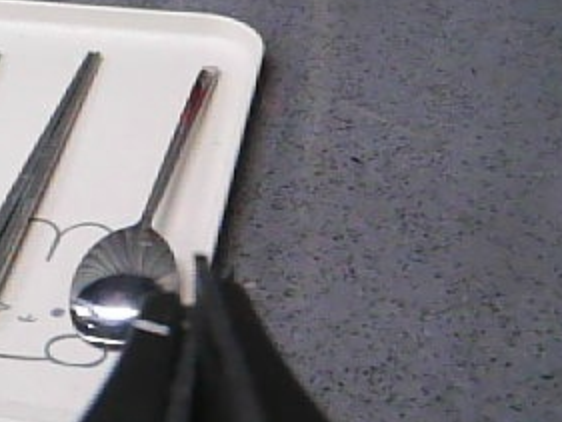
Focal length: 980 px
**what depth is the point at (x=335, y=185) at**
Approx. 40.5 cm.

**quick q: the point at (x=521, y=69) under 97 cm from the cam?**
Yes.

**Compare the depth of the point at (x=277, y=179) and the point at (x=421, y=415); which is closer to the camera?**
The point at (x=421, y=415).

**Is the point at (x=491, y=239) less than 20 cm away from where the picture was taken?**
No.

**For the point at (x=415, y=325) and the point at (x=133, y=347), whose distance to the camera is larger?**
The point at (x=415, y=325).

